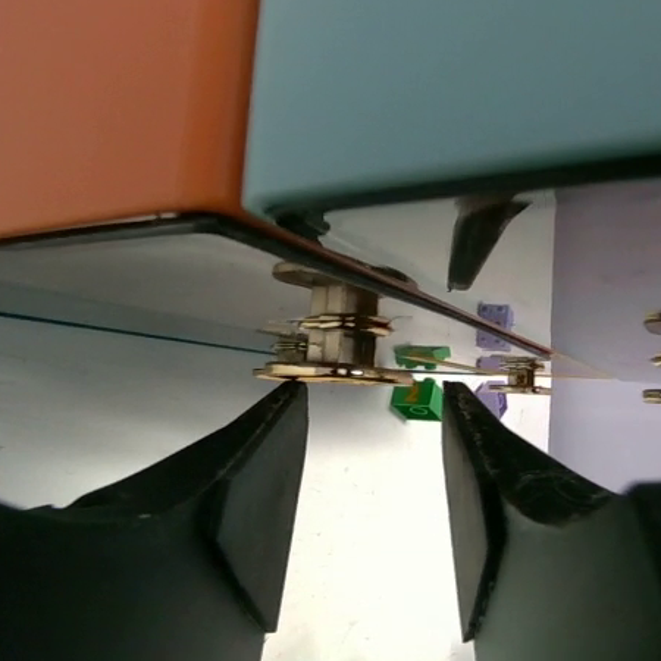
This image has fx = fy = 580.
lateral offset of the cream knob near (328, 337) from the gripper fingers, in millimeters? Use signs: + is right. -9
